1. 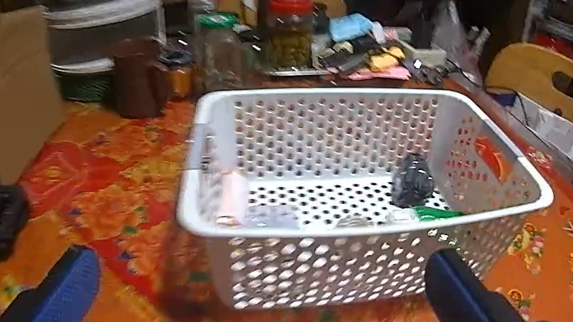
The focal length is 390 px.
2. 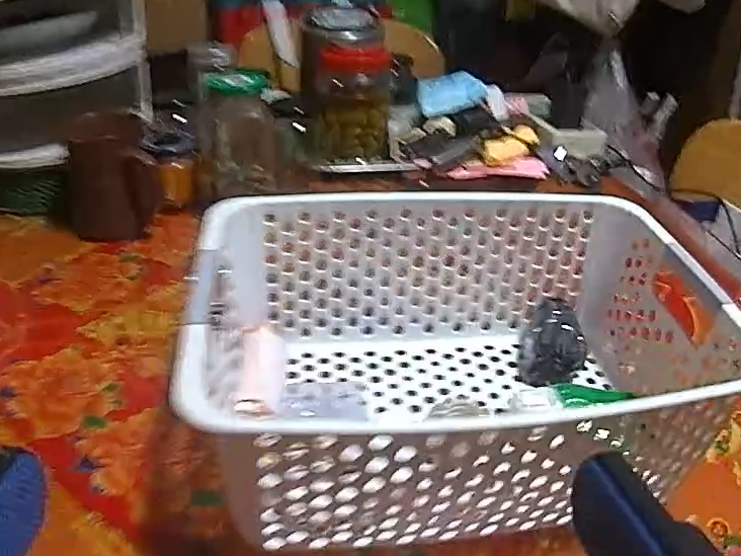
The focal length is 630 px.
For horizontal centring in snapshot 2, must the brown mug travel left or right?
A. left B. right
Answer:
B.
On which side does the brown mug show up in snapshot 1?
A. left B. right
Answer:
A.
